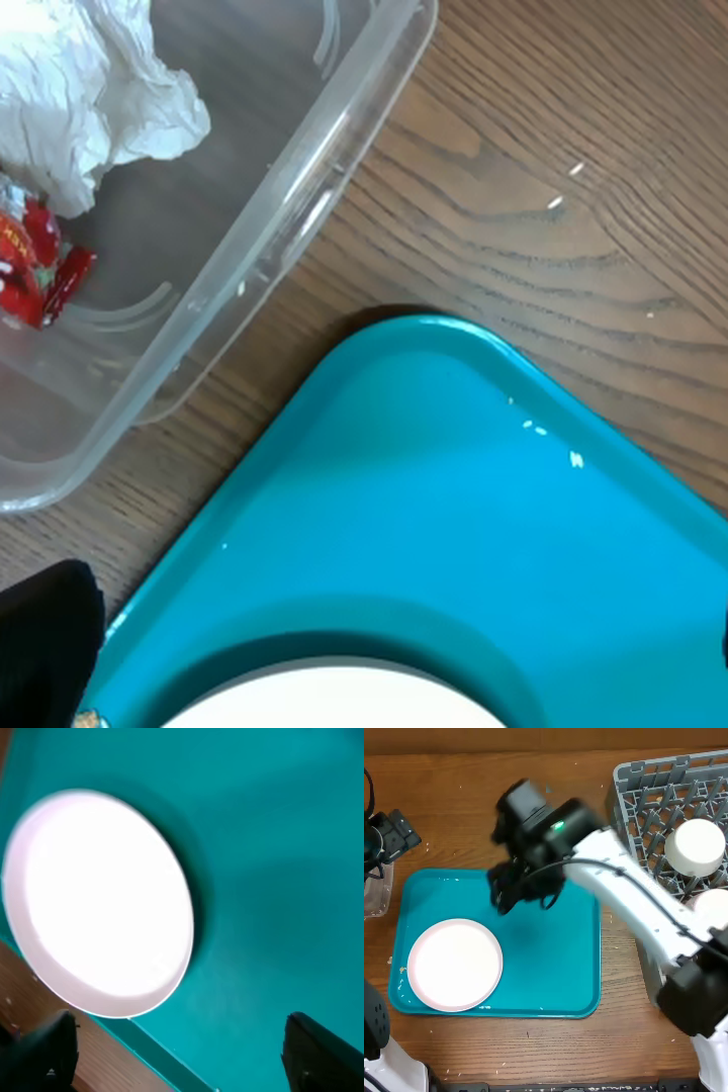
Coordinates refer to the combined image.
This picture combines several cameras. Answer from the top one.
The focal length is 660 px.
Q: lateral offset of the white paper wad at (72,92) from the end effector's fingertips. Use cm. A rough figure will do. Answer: I'd say 9 cm left.
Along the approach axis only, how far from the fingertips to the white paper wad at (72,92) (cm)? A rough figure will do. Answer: Around 12 cm forward.
